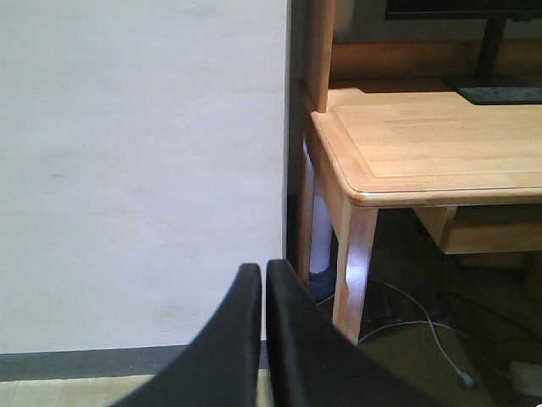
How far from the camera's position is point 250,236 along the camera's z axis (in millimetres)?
935

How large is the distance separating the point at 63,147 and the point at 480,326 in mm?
1264

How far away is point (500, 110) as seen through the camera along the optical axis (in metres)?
0.794

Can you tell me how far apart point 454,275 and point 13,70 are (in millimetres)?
1435

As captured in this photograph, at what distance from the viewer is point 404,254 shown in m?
1.593

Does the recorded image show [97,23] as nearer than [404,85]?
Yes

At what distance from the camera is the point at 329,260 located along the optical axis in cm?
134.9

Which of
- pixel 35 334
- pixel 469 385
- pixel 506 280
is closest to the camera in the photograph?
pixel 35 334

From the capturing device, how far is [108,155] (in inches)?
32.19

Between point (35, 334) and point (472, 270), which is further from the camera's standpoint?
point (472, 270)

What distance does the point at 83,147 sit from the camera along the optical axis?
2.644ft

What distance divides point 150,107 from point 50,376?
798 millimetres

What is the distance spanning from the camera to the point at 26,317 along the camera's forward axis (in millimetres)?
1011

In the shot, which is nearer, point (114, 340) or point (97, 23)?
point (97, 23)

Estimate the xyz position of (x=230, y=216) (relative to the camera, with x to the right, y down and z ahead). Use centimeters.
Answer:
(-7.0, 6.6, 90.6)

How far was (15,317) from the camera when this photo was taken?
1.011m

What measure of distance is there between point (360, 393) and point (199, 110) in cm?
75.5

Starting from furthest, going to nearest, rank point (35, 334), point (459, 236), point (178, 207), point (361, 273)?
point (35, 334) → point (178, 207) → point (361, 273) → point (459, 236)

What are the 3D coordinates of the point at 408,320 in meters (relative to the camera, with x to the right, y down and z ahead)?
(0.404, 0.376, 1.179)

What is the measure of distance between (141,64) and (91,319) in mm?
642

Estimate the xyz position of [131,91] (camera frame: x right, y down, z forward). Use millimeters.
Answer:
(-237, -169, 760)

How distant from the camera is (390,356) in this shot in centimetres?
109.7

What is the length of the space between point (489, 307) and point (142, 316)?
107.9cm
